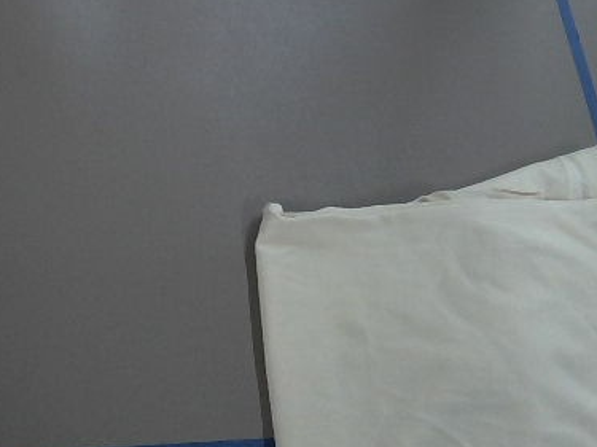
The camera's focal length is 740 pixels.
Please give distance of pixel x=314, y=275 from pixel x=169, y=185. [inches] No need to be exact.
3 inches

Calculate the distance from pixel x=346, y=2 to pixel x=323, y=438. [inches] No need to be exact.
10 inches

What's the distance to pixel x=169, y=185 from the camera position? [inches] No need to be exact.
13 inches

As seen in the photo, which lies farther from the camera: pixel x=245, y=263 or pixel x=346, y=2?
pixel x=346, y=2

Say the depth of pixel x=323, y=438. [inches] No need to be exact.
13 inches

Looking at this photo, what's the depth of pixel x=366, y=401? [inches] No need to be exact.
13 inches

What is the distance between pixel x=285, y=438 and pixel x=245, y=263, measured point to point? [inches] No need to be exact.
3 inches

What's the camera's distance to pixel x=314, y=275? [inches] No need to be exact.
14 inches

